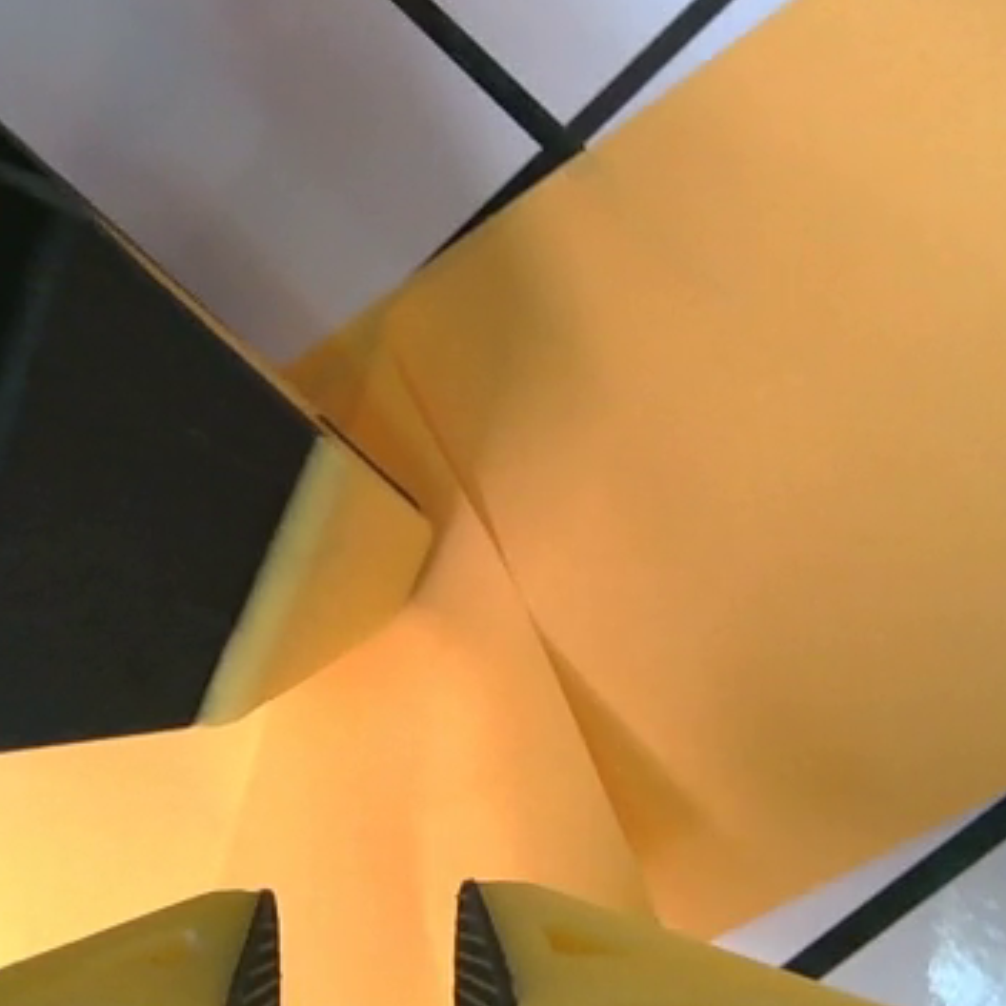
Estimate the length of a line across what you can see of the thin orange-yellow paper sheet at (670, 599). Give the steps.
Physical size ≈ 9.5 cm
Edge pixels: (429, 267), (860, 861)
Size in pixels = sqrt((860 - 429)^2 + (861 - 267)^2) = 734 px
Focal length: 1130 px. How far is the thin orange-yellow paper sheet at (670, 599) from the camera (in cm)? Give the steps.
Depth = focal length * physical size / size in pixels = 1130 * 9.5 / 734 = 14.6 cm
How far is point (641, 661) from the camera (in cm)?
14.6
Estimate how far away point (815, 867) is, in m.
0.139
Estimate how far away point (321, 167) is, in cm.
16.4
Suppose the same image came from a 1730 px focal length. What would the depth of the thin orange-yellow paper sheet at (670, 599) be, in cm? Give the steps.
Depth = focal length * physical size / size in pixels = 1730 * 9.5 / 734 = 22.4 cm
